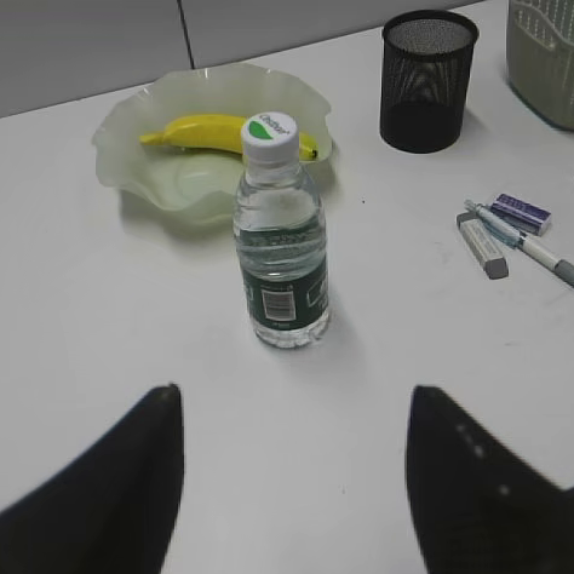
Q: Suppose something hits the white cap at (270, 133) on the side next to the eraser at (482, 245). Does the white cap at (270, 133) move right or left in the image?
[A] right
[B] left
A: [B]
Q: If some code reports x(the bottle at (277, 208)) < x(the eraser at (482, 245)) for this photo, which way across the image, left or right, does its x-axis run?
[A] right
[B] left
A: [A]
